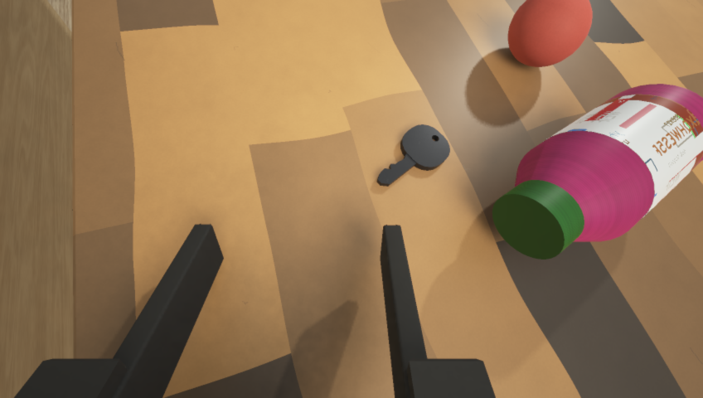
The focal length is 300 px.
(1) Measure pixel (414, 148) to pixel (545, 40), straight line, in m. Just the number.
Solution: 0.102
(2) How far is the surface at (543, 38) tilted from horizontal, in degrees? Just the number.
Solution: 76
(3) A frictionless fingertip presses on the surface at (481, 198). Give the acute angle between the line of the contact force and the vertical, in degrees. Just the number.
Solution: 0
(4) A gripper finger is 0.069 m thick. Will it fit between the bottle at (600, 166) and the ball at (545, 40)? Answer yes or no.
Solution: no
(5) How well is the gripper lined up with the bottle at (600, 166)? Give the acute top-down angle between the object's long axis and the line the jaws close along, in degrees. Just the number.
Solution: 34
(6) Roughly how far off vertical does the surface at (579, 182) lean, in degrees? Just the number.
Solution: 58
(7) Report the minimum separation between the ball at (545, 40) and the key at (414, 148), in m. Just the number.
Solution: 0.080
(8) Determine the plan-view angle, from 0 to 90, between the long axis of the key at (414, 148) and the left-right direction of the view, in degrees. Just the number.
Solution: 41
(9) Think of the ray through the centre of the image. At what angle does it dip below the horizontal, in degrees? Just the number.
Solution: 65
